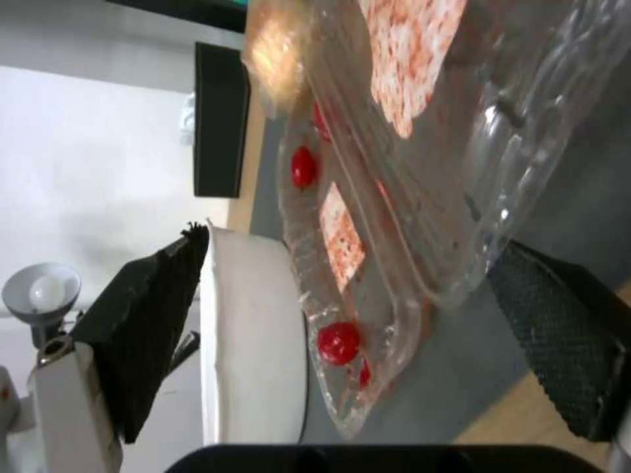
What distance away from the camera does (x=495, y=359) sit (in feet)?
0.479

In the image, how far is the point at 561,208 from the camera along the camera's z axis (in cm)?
12.0

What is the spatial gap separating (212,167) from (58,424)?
0.616 metres

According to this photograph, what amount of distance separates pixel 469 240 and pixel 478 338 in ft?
0.120

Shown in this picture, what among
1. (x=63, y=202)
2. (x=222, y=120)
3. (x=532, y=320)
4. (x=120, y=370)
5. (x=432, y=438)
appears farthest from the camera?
(x=63, y=202)

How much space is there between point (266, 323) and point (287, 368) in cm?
4.0

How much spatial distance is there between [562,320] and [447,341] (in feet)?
0.306

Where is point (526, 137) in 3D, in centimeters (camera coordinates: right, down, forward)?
(8.4, -2.9, 12.7)

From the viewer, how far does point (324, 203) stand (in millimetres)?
260

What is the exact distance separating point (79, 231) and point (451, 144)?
0.887 meters

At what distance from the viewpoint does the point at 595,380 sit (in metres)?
0.072

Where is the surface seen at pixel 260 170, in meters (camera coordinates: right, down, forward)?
(-0.088, -0.076, 0.508)

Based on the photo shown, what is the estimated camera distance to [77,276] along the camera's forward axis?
70.3 centimetres

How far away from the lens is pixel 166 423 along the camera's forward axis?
893 millimetres

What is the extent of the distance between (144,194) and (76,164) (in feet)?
0.463

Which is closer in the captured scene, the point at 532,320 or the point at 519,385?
the point at 532,320

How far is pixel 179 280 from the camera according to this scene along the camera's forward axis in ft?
0.335

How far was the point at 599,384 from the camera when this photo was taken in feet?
0.232

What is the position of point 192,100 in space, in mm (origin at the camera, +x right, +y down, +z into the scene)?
(-241, -195, 618)

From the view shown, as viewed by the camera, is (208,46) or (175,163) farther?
(175,163)

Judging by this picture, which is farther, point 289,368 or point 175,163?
point 175,163

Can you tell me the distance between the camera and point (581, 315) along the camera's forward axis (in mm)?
76

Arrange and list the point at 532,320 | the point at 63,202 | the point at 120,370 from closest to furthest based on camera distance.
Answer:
the point at 120,370, the point at 532,320, the point at 63,202
